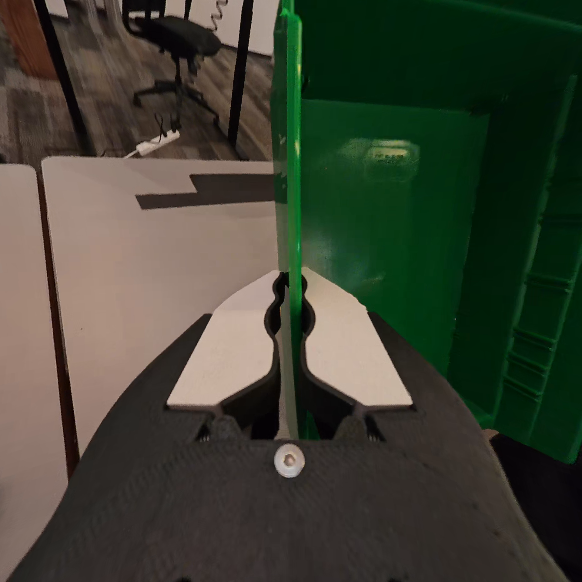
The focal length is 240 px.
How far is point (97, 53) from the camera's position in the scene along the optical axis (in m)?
2.32

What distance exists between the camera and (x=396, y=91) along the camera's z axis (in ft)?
0.55

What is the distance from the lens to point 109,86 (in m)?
2.05

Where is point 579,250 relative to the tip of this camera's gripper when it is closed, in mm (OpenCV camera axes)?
(192, -17, 20)

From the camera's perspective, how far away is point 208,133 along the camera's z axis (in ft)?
6.96

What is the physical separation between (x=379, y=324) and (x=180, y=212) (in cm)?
54.6

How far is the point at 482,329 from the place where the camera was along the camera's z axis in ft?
0.71

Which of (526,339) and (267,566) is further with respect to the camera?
(526,339)

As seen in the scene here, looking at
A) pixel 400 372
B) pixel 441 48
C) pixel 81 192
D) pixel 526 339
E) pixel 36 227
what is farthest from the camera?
pixel 81 192

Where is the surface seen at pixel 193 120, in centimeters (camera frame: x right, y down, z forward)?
(-86.9, -151.9, 217.1)

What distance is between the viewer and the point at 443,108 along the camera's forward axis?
187 mm

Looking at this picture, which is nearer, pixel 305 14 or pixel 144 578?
pixel 144 578

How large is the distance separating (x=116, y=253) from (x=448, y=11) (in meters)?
0.49

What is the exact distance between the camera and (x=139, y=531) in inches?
1.59

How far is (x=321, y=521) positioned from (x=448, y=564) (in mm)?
20

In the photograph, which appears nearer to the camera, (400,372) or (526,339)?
(400,372)

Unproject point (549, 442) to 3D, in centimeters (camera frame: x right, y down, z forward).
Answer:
(19.9, 11.7, 18.8)

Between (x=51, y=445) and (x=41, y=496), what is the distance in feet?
0.15

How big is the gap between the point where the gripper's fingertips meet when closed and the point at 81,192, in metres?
0.56

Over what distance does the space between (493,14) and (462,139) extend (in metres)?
0.08

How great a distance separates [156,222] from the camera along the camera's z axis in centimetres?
49.1

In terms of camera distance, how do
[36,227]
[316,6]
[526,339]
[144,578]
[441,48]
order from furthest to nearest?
[36,227] > [526,339] > [441,48] > [316,6] > [144,578]

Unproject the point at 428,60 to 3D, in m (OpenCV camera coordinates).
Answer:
(0.083, -0.140, 0.148)

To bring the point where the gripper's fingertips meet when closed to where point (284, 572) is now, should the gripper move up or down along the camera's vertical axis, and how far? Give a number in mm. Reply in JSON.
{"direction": "down", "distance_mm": 53}

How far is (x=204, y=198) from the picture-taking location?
575 millimetres

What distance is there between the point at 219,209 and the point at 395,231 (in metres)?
0.47

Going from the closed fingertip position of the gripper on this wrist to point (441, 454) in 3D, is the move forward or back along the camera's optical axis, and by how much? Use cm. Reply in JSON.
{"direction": "back", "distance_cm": 9.0}
